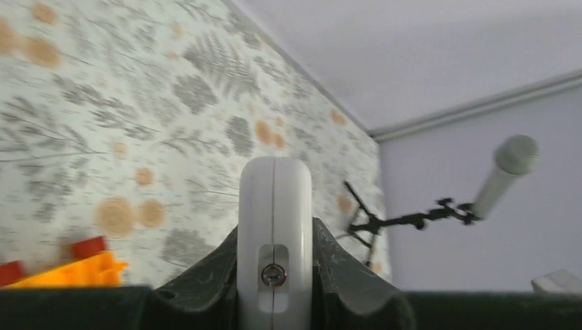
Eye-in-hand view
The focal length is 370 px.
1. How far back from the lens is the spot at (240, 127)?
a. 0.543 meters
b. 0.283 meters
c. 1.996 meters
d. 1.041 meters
a
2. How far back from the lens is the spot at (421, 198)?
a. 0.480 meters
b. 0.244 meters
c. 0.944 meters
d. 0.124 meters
c
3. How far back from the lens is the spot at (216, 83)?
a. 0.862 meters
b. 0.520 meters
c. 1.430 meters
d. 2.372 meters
b
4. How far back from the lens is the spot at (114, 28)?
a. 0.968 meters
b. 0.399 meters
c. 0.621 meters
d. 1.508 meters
b
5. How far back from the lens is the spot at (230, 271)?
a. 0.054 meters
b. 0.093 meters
b
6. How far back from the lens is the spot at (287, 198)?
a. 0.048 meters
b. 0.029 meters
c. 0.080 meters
c
